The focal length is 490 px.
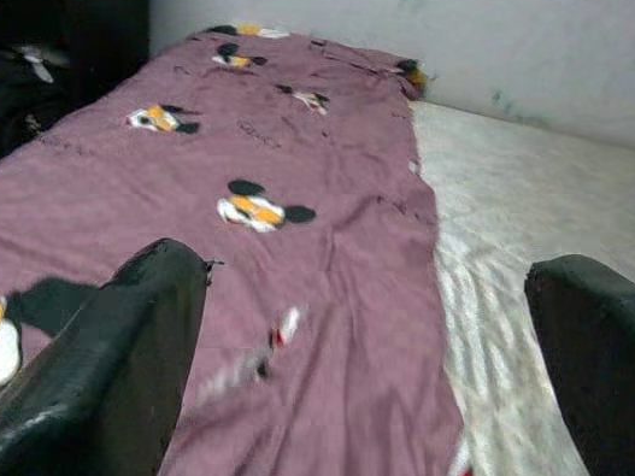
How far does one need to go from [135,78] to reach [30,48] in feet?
0.857

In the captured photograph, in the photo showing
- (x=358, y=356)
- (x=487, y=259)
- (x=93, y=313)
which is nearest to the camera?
(x=93, y=313)

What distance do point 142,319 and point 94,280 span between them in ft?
1.621

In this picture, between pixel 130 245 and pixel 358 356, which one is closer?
pixel 358 356

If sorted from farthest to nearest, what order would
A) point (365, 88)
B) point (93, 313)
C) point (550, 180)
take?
point (365, 88) → point (550, 180) → point (93, 313)

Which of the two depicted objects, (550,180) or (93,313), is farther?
(550,180)

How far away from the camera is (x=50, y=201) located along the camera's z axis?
633mm

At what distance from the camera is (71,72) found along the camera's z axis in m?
1.125

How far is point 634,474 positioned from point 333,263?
53.9cm

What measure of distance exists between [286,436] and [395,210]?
48.7 cm

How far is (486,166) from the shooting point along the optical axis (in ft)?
3.407

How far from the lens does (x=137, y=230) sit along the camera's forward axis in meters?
0.607

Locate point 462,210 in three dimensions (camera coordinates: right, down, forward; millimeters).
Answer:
(248, -47, 839)

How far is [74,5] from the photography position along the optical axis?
105.8 cm

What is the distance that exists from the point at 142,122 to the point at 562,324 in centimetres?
89.9

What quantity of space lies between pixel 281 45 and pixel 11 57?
61.2cm

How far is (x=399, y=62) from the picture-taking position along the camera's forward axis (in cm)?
132.2

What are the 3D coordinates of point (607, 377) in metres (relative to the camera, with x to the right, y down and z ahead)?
(0.044, 0.021, 0.073)

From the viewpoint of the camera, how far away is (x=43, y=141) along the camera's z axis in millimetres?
785

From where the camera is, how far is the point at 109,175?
28.07 inches

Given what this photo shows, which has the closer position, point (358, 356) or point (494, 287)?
point (358, 356)

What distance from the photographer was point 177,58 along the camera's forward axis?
1165 mm

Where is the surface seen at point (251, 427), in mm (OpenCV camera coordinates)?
(-43, 123, 319)
